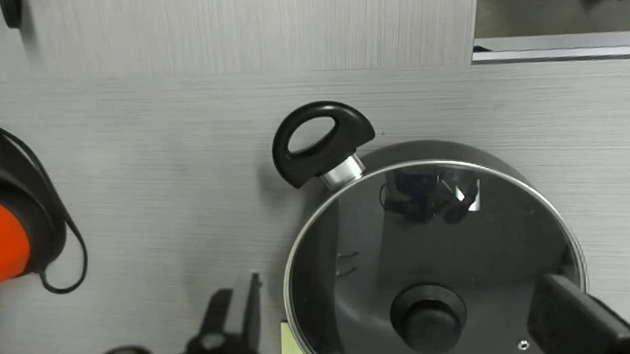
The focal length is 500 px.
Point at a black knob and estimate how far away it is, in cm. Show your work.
Location: (426, 313)
Edge pixels: (392, 304), (460, 331)
Apparent size = sqrt((460 - 392)^2 + (331 - 304)^2) = 73 px
True size: about 5.7 cm
Distance from the camera = focal length * true size / apparent size = 500 * 5.7 / 73 = 39.0 cm
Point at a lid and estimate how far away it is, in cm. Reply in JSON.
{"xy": [426, 246], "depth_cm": 47.2}
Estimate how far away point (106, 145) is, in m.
0.57
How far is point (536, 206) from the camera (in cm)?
38.9
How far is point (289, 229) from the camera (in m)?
0.56
